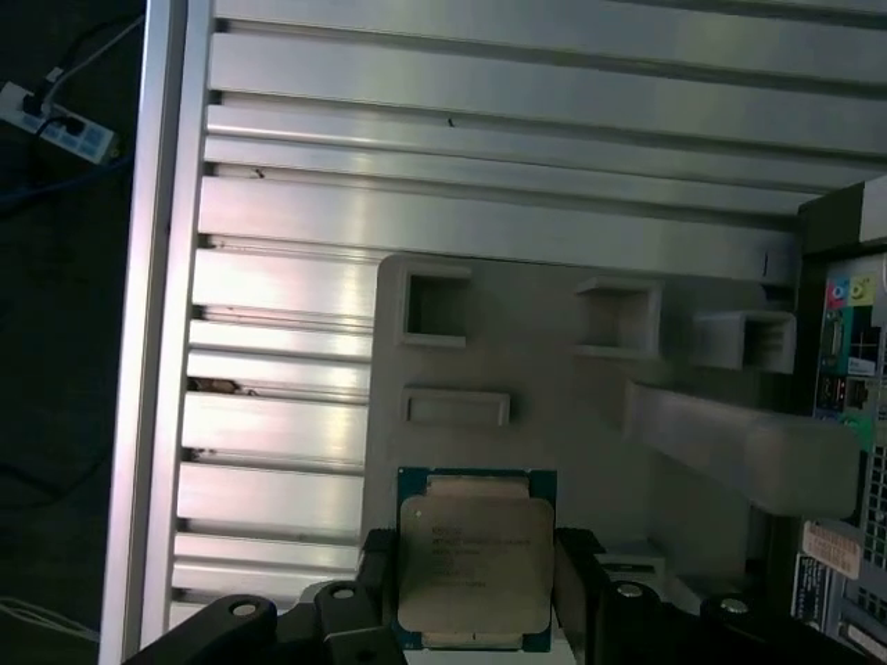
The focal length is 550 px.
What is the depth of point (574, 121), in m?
0.306
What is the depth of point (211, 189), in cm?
30.1
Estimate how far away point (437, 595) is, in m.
0.148
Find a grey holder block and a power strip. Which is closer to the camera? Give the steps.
Grey holder block: pixel (624, 304), depth ≈ 29.3 cm
Power strip: pixel (93, 144), depth ≈ 108.7 cm
Comparison: 29.3 < 108.7
Answer: grey holder block
